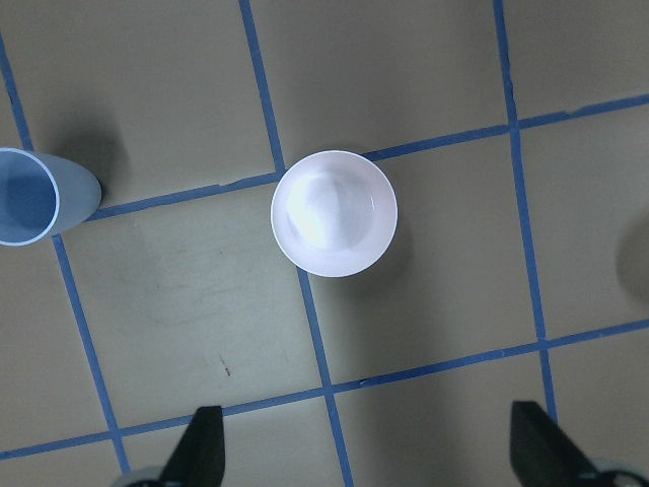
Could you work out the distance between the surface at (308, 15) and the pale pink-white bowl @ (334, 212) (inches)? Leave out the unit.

7.6

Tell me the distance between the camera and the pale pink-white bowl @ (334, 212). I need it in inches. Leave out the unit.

19.1

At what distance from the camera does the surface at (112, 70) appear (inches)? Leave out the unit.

18.2

